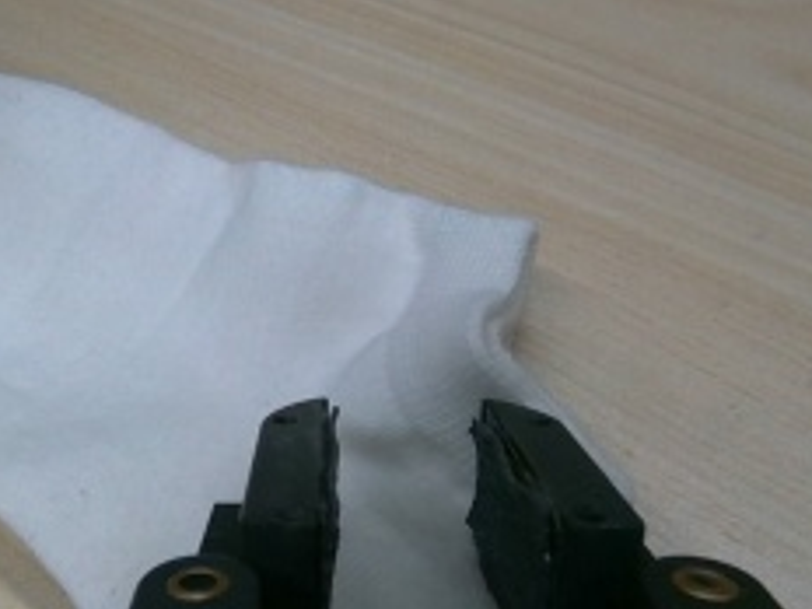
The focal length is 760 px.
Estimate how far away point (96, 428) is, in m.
0.120
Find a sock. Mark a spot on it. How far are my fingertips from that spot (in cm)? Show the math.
Where the fingertips would meet: at (398, 460), depth ≈ 11.2 cm
Sock: at (57, 292), depth ≈ 14.2 cm
Forward = object depth - fingertip depth = 14.2 - 11.2 = 3.0 cm
Right of the fingertips ≈ -6.1 cm
Down from the fingertips ≈ -3.0 cm
Distance = √(forward² + right² + down²) = √(3.0² + (-6.1)² + (-3.0)²) = 7.4 cm
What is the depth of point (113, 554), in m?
0.102
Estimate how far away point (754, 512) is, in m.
0.114
